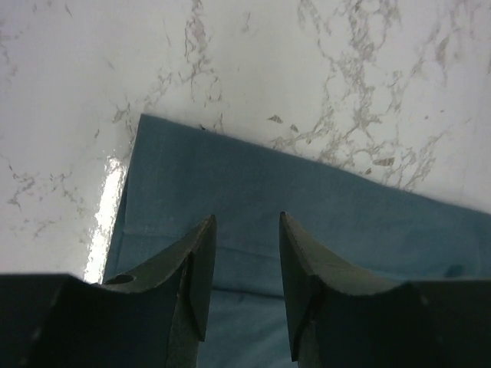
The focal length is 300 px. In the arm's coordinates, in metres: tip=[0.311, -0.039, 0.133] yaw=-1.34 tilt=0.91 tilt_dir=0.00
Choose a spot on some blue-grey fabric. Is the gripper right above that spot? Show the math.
Blue-grey fabric: pixel (189, 174)
Where the gripper would land: (210, 206)
Offset right in the picture ≈ -0.017 m
Offset up in the picture ≈ 0.027 m
Picture right, in the arm's axes = (cos(yaw), sin(yaw)) = (cos(-1.34), sin(-1.34)) = (0.229, -0.973)
Picture up, in the arm's axes = (-sin(yaw), cos(yaw)) = (0.973, 0.229)
Move = offset right × picture right + offset up × picture up = -0.017 × (0.229, -0.973) + 0.027 × (0.973, 0.229) = (0.022, 0.023) m
Goal = tip + move = (0.311, -0.039) + (0.022, 0.023) = (0.333, -0.016) m
Distance to move = √(0.022² + 0.023²) = 0.032 m
Lined up (within 0.02 m)? 0.032 ≥ 0.02, so no
